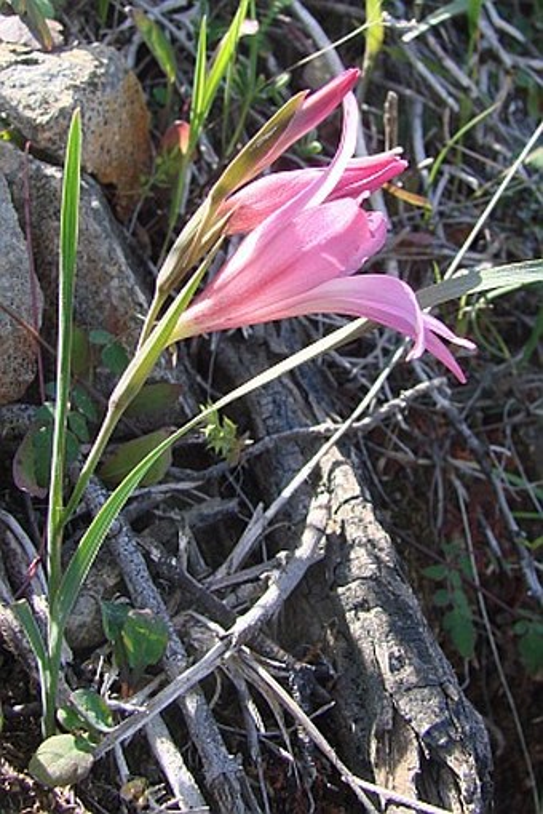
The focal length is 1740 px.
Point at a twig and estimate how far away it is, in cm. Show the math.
Location: (173, 664)
Edge pixels: (96, 482), (240, 811)
Apparent span = sqrt((240 - 96)^2 + (811 - 482)^2) = 359 px
Real span ≈ 10.8 cm
Distance from the camera = focal length * real span / apparent span = 1740 * 10.8 / 359 = 52.3 cm
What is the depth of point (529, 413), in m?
0.716
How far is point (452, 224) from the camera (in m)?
0.747
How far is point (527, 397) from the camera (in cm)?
73.3
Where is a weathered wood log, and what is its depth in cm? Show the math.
Location: (369, 621)
Edge pixels: (249, 343), (455, 813)
Apparent span = sqrt((455 - 249)^2 + (813 - 343)^2) = 513 px
Real span ≈ 16.4 cm
Distance from the camera = focal length * real span / apparent span = 1740 * 16.4 / 513 = 55.6 cm
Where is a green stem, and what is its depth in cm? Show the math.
Location: (133, 381)
Edge pixels: (63, 518), (213, 253)
Apparent span = sqrt((213 - 63)^2 + (518 - 253)^2) = 305 px
Real span ≈ 8.2 cm
Distance from the camera = focal length * real span / apparent span = 1740 * 8.2 / 305 = 46.8 cm
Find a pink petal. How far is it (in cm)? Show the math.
Location: (294, 205)
Edge pixels: (217, 287), (356, 106)
Apparent span = sqrt((356 - 217)^2 + (287 - 106)^2) = 228 px
Real span ≈ 6.1 cm
Distance from the camera = focal length * real span / apparent span = 1740 * 6.1 / 228 = 46.6 cm
